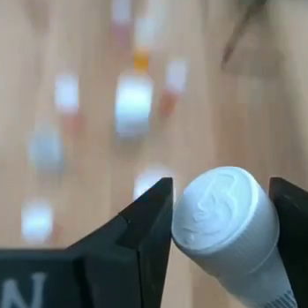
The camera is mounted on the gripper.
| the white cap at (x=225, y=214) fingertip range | 2 cm |
